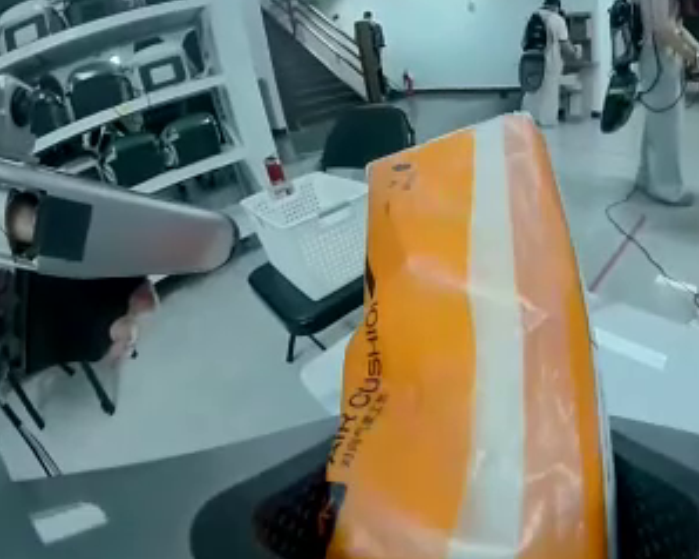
[INFO] nearest to cam (pixel 282,118|pixel 629,196): pixel 629,196
[INFO] pixel 228,285 depth value: 2.04 m
[INFO] camera depth of pixel 653,43: 1.07 m
[INFO] more remote of pixel 573,109 and pixel 406,205: pixel 573,109
[INFO] distance camera to pixel 252,177: 2.39 m
[INFO] pixel 252,177 to pixel 282,118 dist: 2.31 m
[INFO] pixel 406,205 to pixel 629,196 dist: 2.26 m
